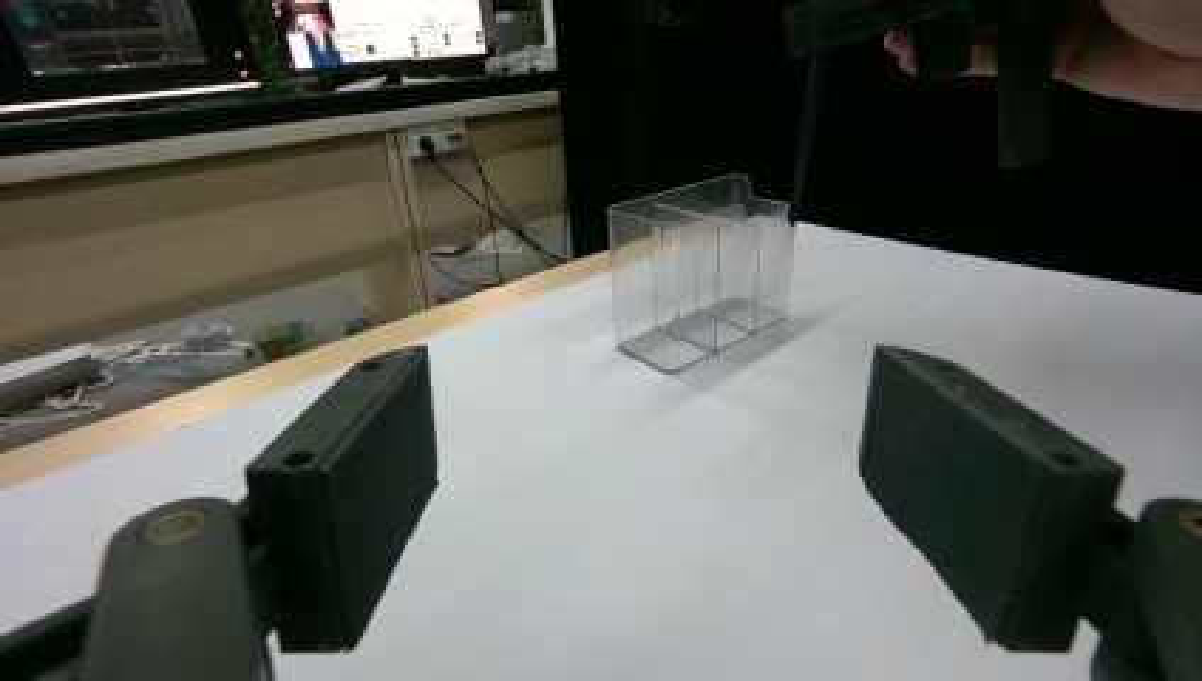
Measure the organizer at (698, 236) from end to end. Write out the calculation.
Actual span ~ 12.6 cm
Edges: (698, 184), (707, 357)
Span in the image = sqrt((707 - 698)**2 + (357 - 184)**2) = 173 px
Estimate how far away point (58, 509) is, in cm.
30.9
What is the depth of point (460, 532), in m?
0.282
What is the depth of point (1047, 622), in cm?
6.9
